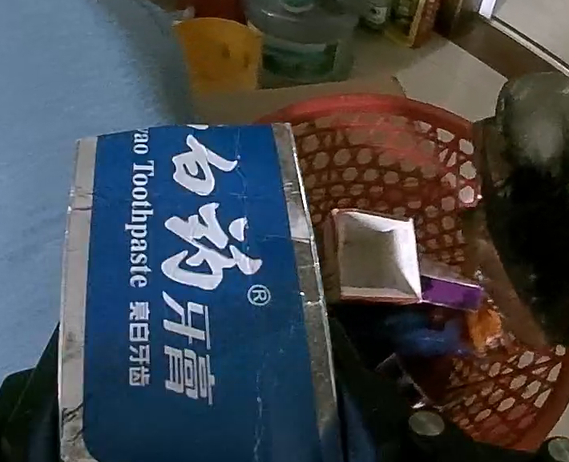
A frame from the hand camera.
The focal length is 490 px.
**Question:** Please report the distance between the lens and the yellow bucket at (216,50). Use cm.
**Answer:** 88.9 cm

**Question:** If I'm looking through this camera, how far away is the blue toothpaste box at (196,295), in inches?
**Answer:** 3.9 in

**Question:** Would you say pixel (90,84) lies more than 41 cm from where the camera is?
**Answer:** no

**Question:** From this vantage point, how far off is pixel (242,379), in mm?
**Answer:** 91 mm

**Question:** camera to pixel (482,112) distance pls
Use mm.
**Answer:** 1110 mm

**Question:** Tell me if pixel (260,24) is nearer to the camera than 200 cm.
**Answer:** yes

